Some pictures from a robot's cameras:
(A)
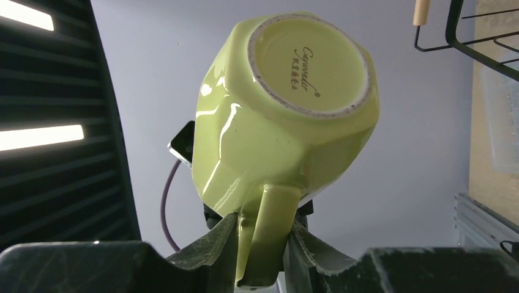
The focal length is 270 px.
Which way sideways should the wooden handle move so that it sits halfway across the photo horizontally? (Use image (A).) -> left
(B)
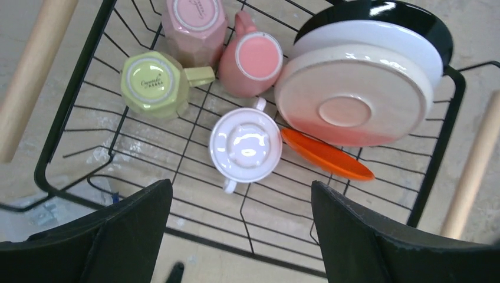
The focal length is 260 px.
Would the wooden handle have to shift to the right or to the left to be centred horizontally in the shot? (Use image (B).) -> right
